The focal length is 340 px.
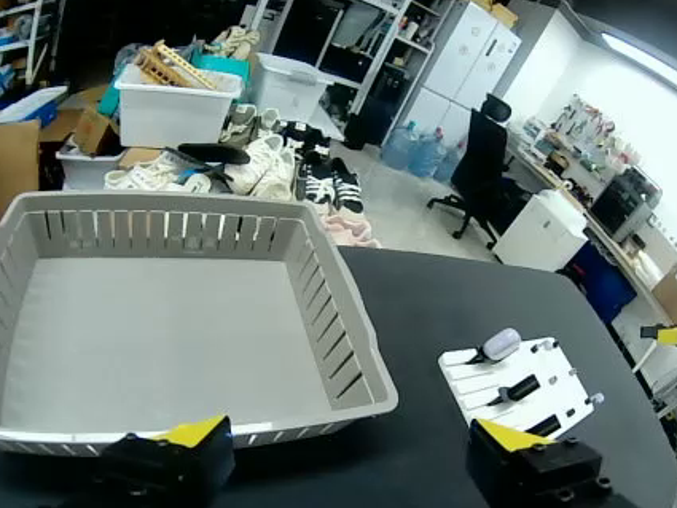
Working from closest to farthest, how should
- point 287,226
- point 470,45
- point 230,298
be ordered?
point 230,298
point 287,226
point 470,45

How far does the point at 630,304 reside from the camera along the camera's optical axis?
2.183 metres

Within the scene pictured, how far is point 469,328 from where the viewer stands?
0.443 m

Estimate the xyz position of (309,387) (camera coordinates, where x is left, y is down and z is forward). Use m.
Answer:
(0.027, 0.123, 0.292)

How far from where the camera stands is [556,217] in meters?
1.986

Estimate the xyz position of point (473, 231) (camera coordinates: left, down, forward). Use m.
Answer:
(-1.150, -0.212, 2.715)

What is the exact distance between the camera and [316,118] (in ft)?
5.137

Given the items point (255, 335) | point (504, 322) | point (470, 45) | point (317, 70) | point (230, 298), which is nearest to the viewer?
point (255, 335)

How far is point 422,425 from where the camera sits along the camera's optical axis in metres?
0.297

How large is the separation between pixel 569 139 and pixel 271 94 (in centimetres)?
329.6

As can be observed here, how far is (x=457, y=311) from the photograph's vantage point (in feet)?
1.523

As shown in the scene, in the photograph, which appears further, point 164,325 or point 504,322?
point 504,322

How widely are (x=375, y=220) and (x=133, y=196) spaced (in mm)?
1983

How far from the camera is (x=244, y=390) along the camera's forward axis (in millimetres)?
266

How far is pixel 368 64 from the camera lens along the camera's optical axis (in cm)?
282.8

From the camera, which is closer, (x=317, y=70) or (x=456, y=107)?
(x=317, y=70)

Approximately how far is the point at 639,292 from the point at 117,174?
11.617 ft

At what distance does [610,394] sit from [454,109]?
332.8cm

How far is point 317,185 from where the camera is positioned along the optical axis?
96.6cm

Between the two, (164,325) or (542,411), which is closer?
(164,325)

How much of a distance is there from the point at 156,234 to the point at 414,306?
329mm

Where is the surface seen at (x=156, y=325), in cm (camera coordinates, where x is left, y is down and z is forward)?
(17.2, 6.2, 27.9)

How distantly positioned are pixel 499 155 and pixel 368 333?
220.3cm
